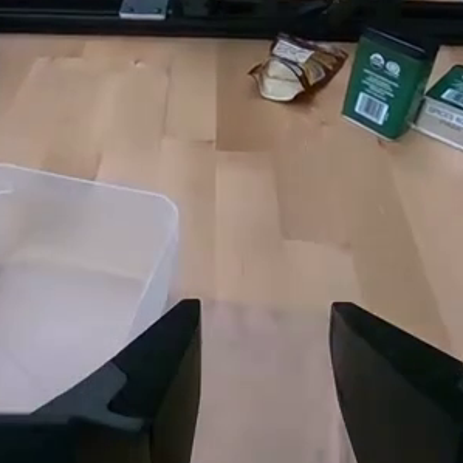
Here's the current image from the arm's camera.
Query: Which way does the small green tin at (x=394, y=61) travel if it's shoved outward, away from the photo's middle, left or right?
Result: right
Query: Which way does the small green tin at (x=394, y=61) travel if it's shoved outward, away from the photo's middle, right or left?
Result: right
